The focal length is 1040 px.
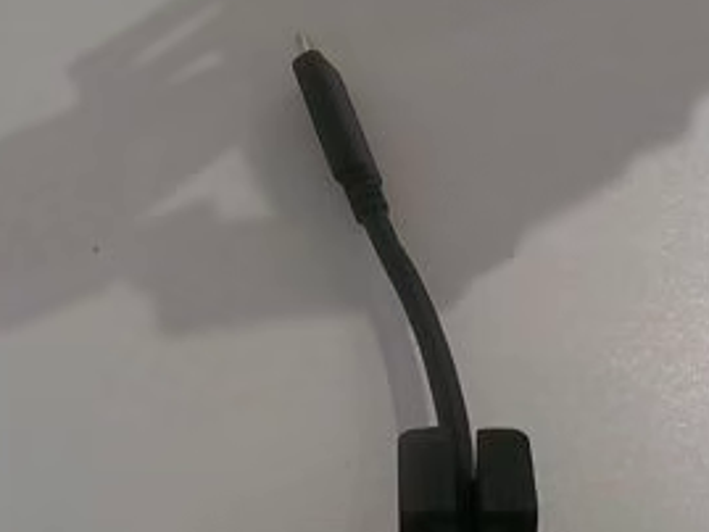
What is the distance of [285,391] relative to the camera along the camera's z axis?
0.22 m

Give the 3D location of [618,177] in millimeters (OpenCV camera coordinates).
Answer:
(60, -20, 236)

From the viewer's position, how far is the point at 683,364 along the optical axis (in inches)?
8.34

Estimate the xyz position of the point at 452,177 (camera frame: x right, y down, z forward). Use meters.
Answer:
(0.023, -0.020, 0.240)

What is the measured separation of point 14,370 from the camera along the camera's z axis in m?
0.23

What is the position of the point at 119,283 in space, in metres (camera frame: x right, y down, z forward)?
(-0.051, 0.004, 0.234)

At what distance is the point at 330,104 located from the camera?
0.24 m

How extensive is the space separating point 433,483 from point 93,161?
129mm

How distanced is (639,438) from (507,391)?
0.03 metres

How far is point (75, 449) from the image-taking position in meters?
0.21

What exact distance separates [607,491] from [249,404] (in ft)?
0.25

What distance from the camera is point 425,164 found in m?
0.24

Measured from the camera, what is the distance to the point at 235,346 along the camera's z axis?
0.22 metres

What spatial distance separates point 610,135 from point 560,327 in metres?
0.05

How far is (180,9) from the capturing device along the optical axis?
27.3 centimetres

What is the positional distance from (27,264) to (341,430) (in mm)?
82

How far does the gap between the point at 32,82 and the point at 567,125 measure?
13.0 centimetres

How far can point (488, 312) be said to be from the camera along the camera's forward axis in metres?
0.22
